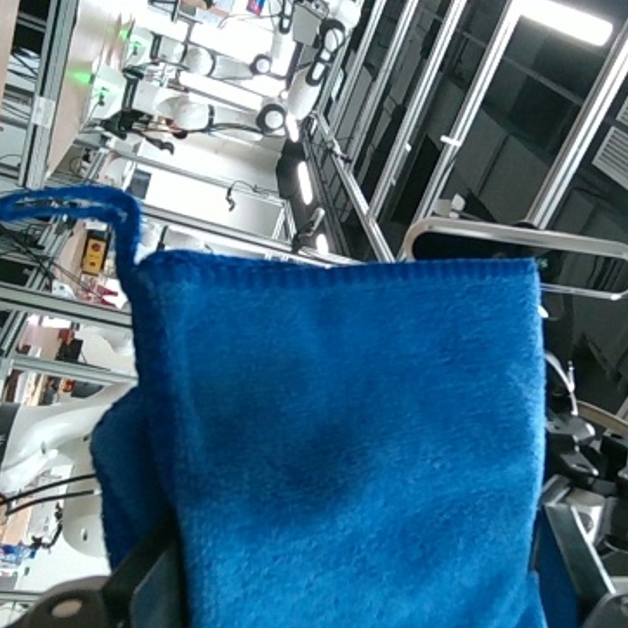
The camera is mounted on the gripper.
- Shift needed to aim at the towel near [339, 465], excluding any forward motion, in inches?
- 0.2 inches left, 1.1 inches up
